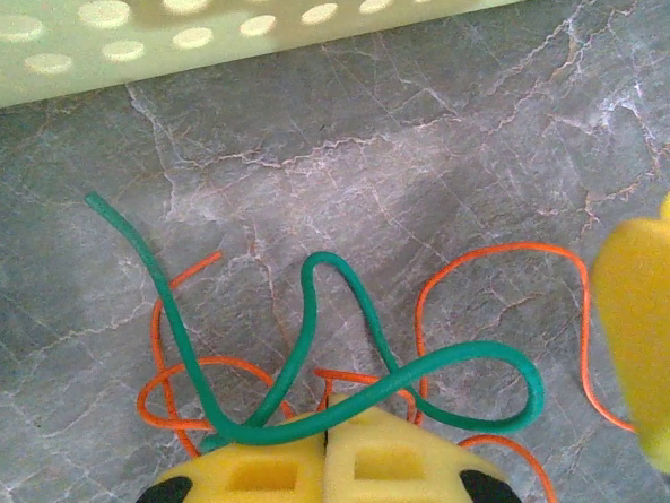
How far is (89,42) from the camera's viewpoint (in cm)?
8.4

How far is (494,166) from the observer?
140mm

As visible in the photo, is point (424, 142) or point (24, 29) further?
point (424, 142)

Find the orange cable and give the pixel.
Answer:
[507, 248]

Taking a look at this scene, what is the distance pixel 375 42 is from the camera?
131mm

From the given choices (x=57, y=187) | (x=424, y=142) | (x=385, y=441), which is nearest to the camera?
(x=385, y=441)

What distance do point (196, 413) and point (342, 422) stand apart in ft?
0.196

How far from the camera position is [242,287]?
12.1 centimetres

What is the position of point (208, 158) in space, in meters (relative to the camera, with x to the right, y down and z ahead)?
(-0.034, -0.025, 0.120)

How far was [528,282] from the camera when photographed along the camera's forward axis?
142 mm

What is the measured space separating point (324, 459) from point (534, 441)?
102 mm

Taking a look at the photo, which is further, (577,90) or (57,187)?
(577,90)

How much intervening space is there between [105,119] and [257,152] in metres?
0.040

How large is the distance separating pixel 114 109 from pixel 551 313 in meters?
0.143

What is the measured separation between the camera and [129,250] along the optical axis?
4.51 inches

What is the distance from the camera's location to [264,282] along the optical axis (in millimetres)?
123

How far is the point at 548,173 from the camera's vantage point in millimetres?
144

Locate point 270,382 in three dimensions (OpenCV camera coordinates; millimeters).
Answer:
(-18, 36, 122)

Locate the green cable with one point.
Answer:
(323, 259)

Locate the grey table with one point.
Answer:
(473, 132)
